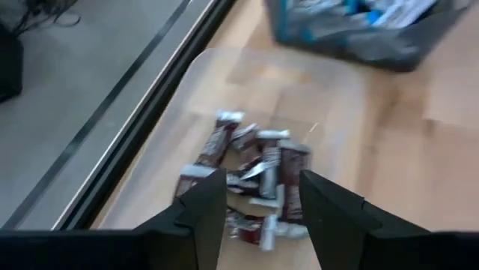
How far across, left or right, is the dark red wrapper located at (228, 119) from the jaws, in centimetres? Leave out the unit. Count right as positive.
-2.5
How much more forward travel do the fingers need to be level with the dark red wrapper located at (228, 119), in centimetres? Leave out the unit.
15.4
